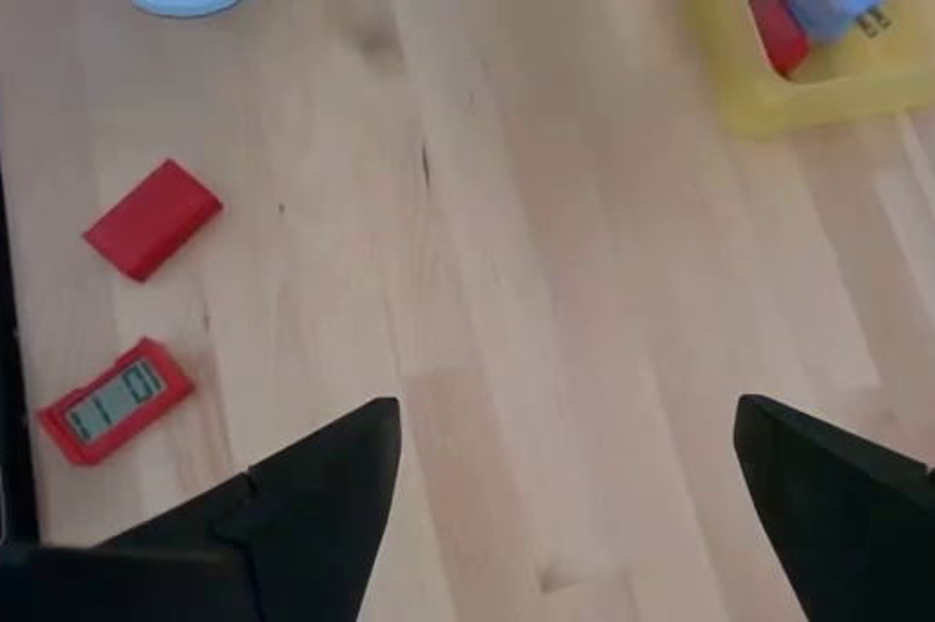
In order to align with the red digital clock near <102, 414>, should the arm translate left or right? left
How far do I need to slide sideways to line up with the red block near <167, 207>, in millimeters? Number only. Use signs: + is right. -204
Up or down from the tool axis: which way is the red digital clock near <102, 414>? down
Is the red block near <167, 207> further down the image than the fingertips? no
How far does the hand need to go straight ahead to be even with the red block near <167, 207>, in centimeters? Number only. 22.4
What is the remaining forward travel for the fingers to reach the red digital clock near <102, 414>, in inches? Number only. 6.4
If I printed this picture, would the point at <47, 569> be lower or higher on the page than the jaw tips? lower
